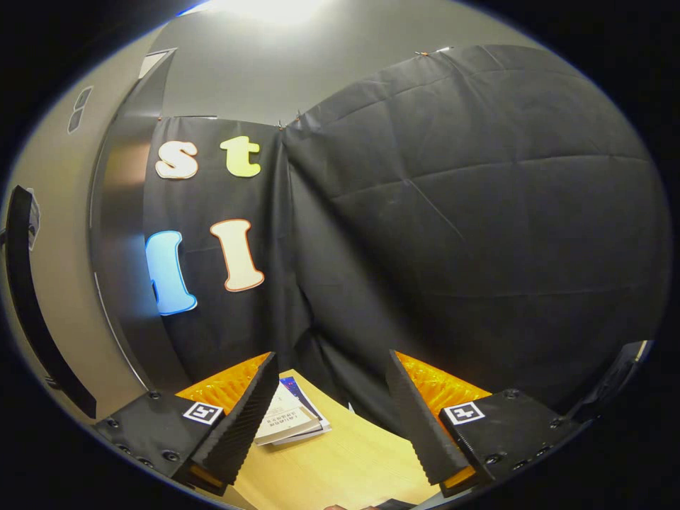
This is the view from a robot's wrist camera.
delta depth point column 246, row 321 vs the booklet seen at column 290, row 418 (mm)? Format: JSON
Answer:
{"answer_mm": 422}
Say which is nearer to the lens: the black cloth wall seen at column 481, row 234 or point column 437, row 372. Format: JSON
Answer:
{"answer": "point column 437, row 372"}
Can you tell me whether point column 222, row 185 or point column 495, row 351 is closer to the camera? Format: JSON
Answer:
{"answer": "point column 495, row 351"}
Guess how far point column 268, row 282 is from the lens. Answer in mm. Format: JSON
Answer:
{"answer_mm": 905}
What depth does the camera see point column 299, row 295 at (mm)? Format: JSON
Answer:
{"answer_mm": 945}
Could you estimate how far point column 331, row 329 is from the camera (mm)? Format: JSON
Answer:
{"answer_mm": 848}
